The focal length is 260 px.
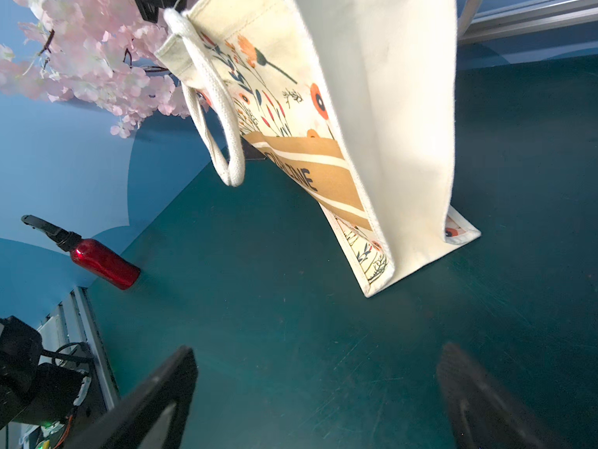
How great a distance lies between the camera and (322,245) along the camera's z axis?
1.261 ft

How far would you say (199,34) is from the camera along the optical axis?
0.196 metres

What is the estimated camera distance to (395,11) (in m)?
0.175

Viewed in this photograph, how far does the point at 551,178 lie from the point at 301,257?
1.045 feet

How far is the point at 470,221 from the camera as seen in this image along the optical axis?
303 millimetres

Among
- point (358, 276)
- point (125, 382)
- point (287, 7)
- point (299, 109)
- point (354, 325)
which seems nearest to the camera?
point (287, 7)

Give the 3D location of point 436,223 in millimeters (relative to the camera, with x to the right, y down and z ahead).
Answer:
(145, -2, 269)

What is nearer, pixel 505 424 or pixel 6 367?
pixel 505 424

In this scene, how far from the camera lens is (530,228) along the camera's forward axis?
0.268 m

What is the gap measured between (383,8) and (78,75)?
1.229 ft

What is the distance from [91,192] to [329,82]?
683 mm

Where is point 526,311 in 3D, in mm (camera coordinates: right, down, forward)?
(205, 73, 229)

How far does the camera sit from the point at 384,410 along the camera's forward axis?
0.235 meters

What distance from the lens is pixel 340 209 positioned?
0.924 feet

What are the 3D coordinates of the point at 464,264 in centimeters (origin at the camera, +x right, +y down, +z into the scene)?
(18.0, 4.0, 27.7)

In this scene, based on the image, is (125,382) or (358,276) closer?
(358,276)

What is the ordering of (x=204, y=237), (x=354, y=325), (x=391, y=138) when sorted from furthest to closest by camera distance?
(x=204, y=237), (x=354, y=325), (x=391, y=138)

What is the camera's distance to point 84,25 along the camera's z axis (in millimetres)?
332

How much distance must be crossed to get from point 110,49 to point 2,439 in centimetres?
58.8

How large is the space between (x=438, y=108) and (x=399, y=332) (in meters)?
0.200

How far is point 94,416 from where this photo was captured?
380 millimetres

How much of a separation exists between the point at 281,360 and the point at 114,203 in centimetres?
59.4

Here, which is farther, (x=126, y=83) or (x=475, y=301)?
(x=126, y=83)
